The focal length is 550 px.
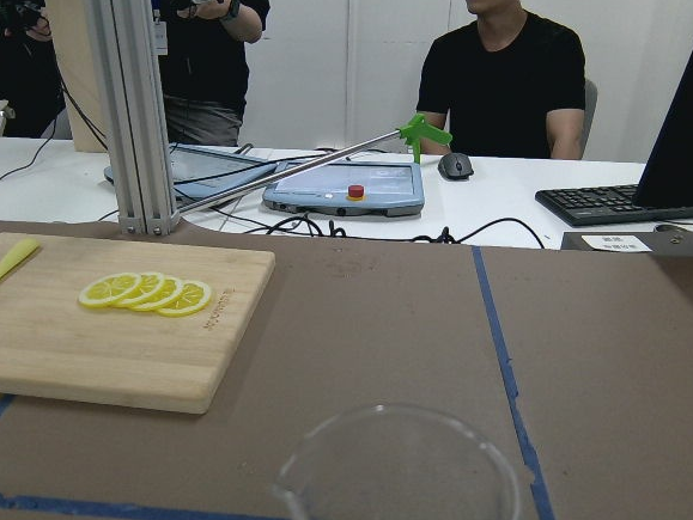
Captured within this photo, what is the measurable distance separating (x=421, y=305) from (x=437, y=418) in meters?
0.156

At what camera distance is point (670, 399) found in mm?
449

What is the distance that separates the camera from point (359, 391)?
17.72 inches

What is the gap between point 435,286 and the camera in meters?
0.597

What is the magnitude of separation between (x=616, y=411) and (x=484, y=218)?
0.609 meters

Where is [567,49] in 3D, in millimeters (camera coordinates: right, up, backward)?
(592, 564, -1473)

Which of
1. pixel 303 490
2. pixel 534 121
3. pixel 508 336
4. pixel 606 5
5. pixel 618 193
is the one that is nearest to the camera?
pixel 303 490

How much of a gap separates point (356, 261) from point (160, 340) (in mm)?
250

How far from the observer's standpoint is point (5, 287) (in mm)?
541

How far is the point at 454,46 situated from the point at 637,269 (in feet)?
3.797

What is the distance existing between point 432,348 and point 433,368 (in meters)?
0.029

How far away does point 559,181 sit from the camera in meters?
1.193

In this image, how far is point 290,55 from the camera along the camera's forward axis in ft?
7.984

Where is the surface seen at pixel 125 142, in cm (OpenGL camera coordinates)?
(-25.0, 13.3, -62.3)

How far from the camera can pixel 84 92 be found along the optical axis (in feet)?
4.071

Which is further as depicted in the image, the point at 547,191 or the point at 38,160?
the point at 38,160

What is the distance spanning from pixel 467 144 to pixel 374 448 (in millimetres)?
1376

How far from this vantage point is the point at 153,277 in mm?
541

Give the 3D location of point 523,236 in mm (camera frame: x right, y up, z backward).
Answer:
(303, 41, -948)

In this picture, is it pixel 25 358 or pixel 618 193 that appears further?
pixel 618 193

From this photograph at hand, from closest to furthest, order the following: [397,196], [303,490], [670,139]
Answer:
[303,490] < [670,139] < [397,196]

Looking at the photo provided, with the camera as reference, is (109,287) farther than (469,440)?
Yes

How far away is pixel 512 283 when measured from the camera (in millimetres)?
605
